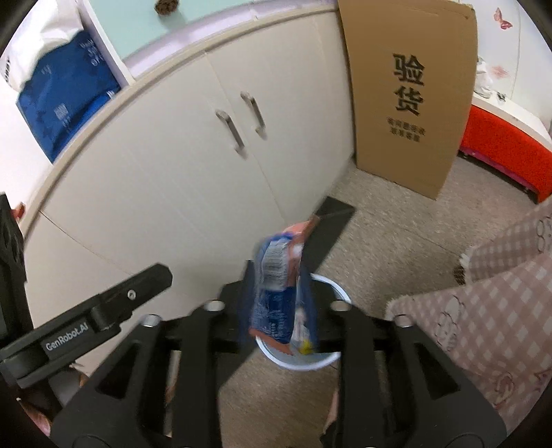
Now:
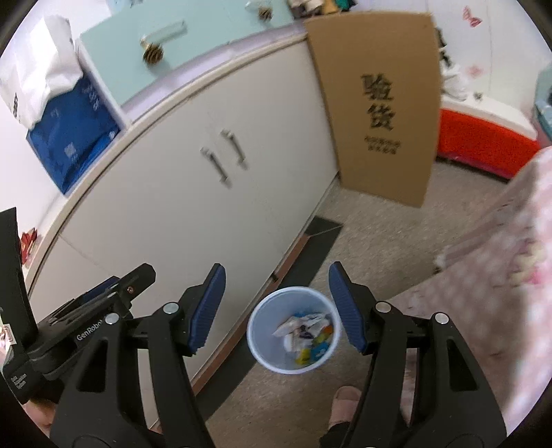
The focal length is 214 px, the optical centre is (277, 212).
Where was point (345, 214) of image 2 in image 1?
[358, 197]
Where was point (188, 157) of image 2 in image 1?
[199, 119]
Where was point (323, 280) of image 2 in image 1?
[334, 266]
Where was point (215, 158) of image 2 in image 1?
[231, 123]
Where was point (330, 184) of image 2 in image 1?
[344, 164]
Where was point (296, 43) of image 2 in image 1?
[324, 13]
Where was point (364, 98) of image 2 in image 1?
[393, 77]
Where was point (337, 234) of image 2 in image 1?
[349, 218]
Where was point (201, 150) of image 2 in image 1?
[216, 113]
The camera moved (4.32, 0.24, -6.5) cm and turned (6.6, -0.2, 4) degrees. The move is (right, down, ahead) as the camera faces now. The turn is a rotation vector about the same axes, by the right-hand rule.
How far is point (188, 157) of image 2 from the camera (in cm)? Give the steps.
In image 1: (199, 119)
Lens distortion: too large to triangulate
Depth by eye: about 41.7 cm
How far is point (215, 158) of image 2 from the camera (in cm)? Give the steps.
In image 1: (231, 123)
Lens distortion: too large to triangulate
Depth by eye: about 46.5 cm
